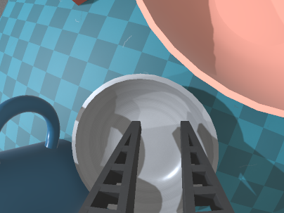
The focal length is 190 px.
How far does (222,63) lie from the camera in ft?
0.33

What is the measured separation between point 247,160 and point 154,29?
108 mm

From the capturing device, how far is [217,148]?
0.330ft

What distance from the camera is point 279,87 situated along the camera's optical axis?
0.09m

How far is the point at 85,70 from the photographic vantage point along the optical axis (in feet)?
0.49

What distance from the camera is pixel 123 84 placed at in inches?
4.64

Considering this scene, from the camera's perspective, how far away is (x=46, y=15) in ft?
0.54

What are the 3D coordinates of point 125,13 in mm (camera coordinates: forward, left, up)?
(143, 15, 75)

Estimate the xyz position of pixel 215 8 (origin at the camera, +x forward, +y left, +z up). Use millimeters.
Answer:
(121, -52, 73)

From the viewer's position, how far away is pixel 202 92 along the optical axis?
0.421ft

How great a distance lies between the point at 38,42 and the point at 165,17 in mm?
136

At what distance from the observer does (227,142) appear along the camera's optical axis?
4.87 inches
